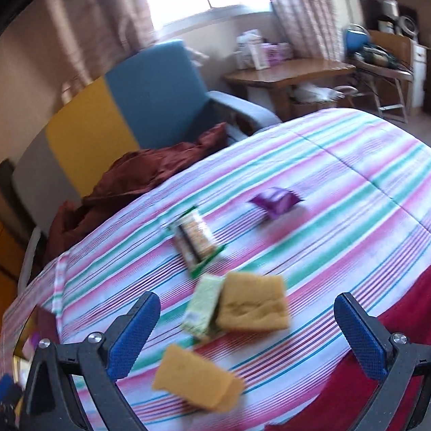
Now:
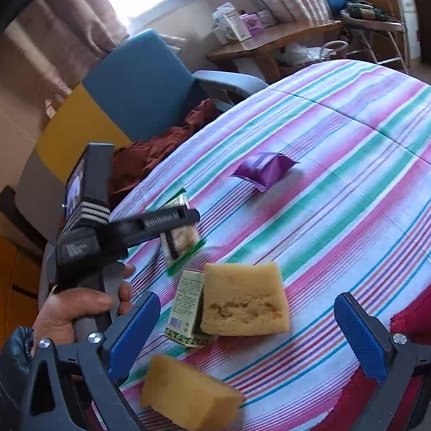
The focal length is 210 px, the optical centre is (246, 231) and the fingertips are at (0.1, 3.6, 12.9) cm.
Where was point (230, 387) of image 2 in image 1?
[235, 376]
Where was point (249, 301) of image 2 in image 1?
[261, 303]
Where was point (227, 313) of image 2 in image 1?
[242, 311]
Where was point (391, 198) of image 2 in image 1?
[374, 237]
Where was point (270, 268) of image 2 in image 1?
[277, 280]
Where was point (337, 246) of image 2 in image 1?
[328, 269]
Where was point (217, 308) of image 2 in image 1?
[234, 307]
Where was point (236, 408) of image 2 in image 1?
[238, 395]
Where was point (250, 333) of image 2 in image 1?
[258, 329]
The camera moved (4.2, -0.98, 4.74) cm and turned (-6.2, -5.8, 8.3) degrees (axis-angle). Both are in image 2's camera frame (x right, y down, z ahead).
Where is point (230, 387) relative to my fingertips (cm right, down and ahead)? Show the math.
Same point in image 1: (235, 376)
Lens distortion: too large to triangulate
Depth by eye ≈ 14.4 cm
Right of the camera ≈ -1.4 cm
Down from the camera ≈ 13.5 cm
From the fingertips = (right, down, depth) - fingertips = (-1.4, 13.5, 14.4) - (0.1, 3.6, 12.9) = (-1.5, 9.9, 1.5) cm
Between the fingers? no
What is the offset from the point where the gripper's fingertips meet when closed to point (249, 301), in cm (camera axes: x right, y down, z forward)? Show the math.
Same point in image 1: (261, 303)
Lens distortion: small
Without the rotation = (261, 303) rotated by (6.2, 5.8, -8.3) degrees = (290, 275)
Disparity in x = 290 - 249 = 41 px
Pixels from centre = 290 - 246 = 44 px
Depth = (focal length * move right - pixels from centre * move ahead) / disparity = (210 * 4.2 - 44 * 4.74) / 41 = (882 - 208.56) / 41 = 673.44 / 41 = 16.4 cm
Right of the camera ≈ 0.3 cm
Down from the camera ≈ 5.7 cm
From the fingertips = (right, down, depth) - fingertips = (0.3, 5.7, 16.4) - (0.1, 3.6, 12.9) = (0.2, 2.1, 3.5) cm
Between the fingers? no
